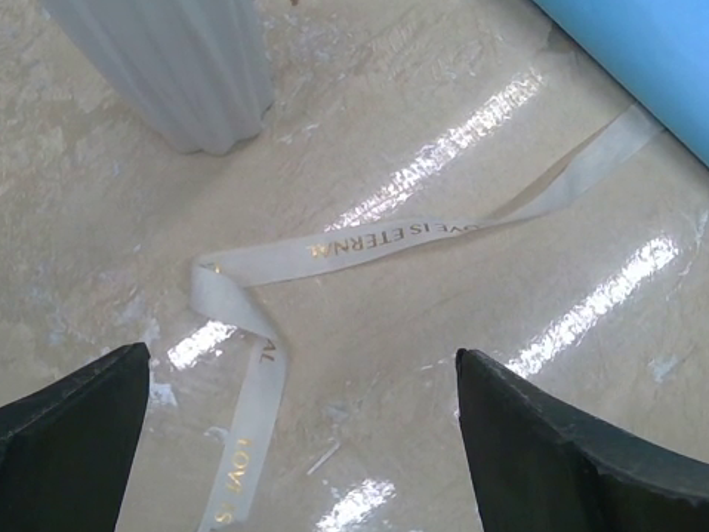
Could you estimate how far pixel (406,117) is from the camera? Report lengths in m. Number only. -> 0.368
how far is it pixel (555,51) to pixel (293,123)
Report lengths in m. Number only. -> 0.176
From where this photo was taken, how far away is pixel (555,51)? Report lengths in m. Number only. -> 0.377
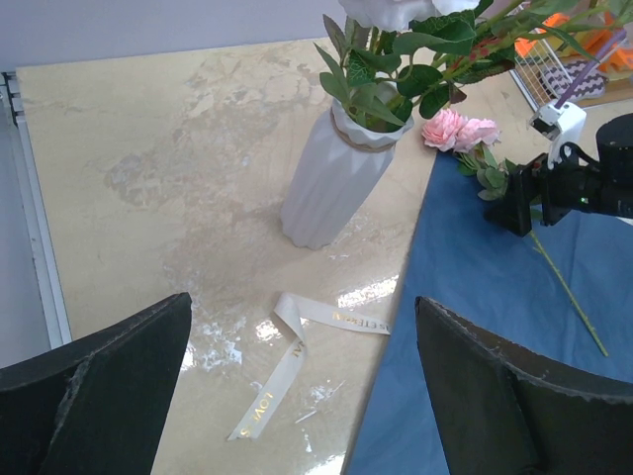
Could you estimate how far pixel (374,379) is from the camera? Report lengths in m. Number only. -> 0.469
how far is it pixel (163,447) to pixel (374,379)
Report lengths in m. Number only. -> 0.243
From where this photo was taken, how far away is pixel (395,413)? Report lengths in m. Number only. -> 0.457
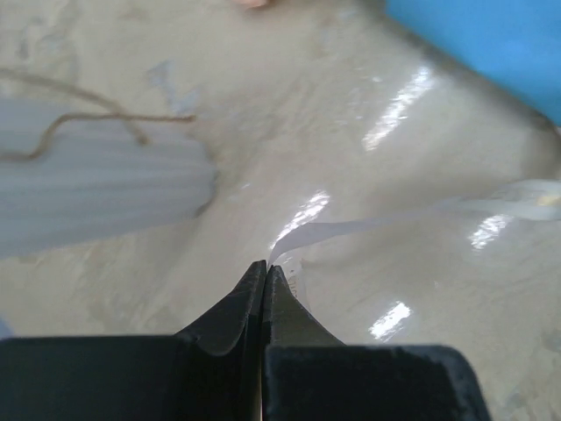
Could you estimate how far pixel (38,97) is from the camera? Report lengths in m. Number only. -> 0.356
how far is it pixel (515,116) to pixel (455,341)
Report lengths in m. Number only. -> 0.171
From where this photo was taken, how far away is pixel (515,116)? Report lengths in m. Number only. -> 0.235
